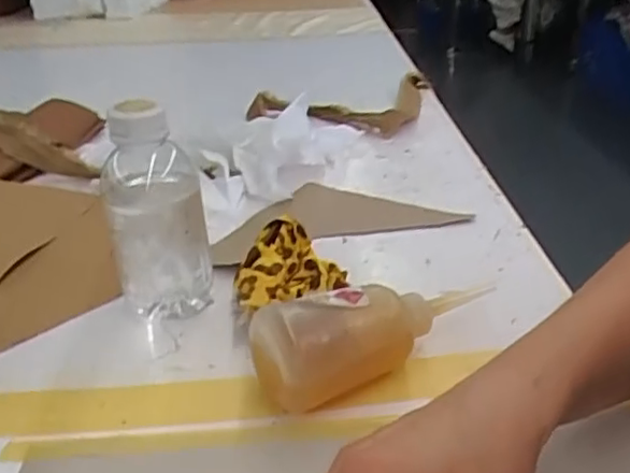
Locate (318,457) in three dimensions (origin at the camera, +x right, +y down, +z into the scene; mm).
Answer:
(2, 125, 376)

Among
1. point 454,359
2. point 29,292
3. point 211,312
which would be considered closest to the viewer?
point 454,359

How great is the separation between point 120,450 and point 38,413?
0.224ft

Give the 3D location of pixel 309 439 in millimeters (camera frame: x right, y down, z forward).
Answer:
(-3, 116, 384)

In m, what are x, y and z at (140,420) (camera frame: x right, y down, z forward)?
(-0.108, 0.114, 0.413)

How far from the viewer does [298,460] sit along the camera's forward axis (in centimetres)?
37.5

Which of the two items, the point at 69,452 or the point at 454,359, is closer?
the point at 69,452

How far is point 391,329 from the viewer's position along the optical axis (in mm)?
419

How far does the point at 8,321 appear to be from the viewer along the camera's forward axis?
0.652 meters

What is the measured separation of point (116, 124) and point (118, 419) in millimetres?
195

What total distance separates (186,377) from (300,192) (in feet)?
0.942

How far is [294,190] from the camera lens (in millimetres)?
699

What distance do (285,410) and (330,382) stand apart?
0.107ft

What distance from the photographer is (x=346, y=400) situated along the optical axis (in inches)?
16.05

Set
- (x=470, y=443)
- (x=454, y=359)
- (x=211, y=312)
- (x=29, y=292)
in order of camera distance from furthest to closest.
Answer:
(x=29, y=292) → (x=211, y=312) → (x=454, y=359) → (x=470, y=443)

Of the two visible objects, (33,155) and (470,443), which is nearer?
(470,443)

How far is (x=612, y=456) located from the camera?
342 millimetres

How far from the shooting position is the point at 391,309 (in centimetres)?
42.4

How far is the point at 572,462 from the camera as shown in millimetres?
343

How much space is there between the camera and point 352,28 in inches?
57.64

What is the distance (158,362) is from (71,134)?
580 millimetres

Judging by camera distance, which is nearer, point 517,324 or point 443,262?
point 517,324

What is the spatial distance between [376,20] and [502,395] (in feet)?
4.623
